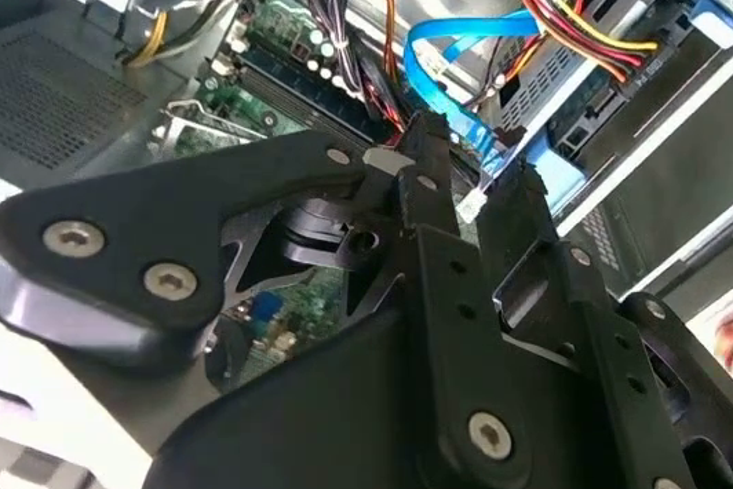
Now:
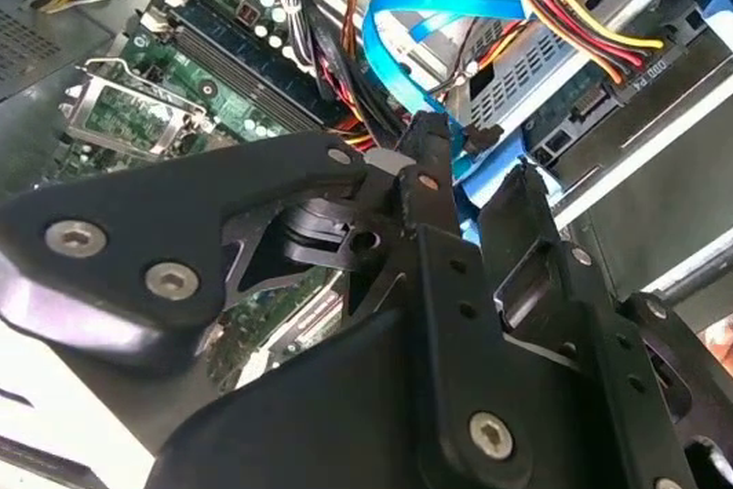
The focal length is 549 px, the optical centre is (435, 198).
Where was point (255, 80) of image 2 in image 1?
[310, 108]
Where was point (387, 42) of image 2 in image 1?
[424, 64]
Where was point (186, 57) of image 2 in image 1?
[249, 93]
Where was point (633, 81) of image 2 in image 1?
[635, 79]
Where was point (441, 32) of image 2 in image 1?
[471, 50]
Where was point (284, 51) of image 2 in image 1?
[334, 81]
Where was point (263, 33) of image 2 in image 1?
[315, 67]
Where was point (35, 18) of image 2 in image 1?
[125, 73]
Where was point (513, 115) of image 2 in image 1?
[537, 117]
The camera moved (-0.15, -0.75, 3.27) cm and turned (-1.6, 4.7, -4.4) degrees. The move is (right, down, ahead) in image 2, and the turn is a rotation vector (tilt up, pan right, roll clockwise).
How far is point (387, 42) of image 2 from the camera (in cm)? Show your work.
Same point in image 1: (424, 64)
Lens distortion: small
Without the rotation = (424, 64) rotated by (1.6, -4.7, 4.4) degrees = (390, 45)
Disparity in x = 390 - 387 = 3 px, too small to triangulate
Depth ≈ 26.2 cm
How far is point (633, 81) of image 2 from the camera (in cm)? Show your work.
Same point in image 1: (635, 79)
Lens distortion: small
Without the rotation = (635, 79) rotated by (1.6, -4.7, 4.4) degrees = (595, 80)
Disparity in x = 595 - 633 = -38 px
Pixels from centre = 595 - 435 = 160 px
Depth = (focal length · move right - pixels from centre · move ahead) / disparity = (549 · (-0.15) - 160 · 3.27) / (-38) = (-82.35 - 523.2) / (-38) = -605.55 / (-38) = 15.9 cm
